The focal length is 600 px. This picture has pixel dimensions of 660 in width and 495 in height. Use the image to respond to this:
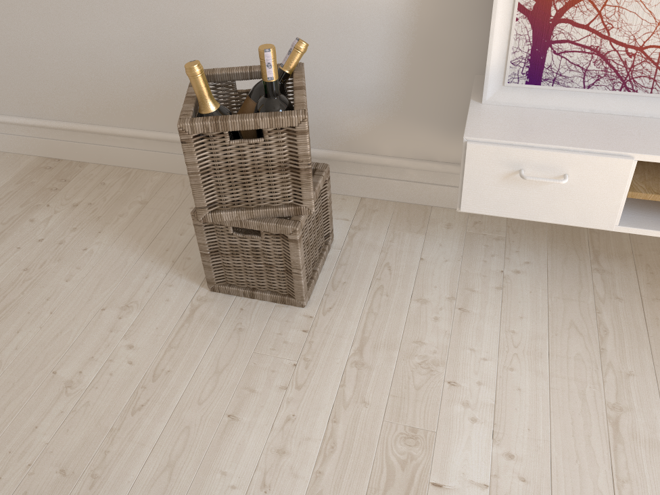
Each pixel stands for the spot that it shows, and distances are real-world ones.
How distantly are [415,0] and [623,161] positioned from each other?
63 cm

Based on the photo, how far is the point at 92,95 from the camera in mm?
1940

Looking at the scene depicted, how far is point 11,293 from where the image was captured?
1.65 metres

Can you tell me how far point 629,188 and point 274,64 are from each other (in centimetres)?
81

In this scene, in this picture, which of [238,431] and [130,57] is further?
[130,57]

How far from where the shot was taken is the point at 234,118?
123 centimetres

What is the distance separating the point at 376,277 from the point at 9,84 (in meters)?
1.44

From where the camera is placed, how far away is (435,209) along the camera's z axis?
183 centimetres

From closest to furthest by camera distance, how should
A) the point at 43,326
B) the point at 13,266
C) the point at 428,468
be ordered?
the point at 428,468, the point at 43,326, the point at 13,266

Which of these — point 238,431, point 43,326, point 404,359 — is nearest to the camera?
point 238,431

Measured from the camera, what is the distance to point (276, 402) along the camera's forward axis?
135 centimetres

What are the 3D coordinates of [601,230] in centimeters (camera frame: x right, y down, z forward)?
(78, -5, 172)

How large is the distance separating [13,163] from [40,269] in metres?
0.66

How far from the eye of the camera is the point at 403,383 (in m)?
1.37

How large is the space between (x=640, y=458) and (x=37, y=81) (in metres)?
2.01

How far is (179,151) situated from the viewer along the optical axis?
1.99m

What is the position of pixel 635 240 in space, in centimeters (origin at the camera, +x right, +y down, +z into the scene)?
(86, -2, 168)

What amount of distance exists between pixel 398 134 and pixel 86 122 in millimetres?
1089

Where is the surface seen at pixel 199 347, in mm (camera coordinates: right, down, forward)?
(-316, 241, 1474)

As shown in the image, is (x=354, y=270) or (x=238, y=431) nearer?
(x=238, y=431)

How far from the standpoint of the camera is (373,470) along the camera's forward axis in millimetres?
1225

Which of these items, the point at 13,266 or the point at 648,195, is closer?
the point at 648,195

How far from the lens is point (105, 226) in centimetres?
185
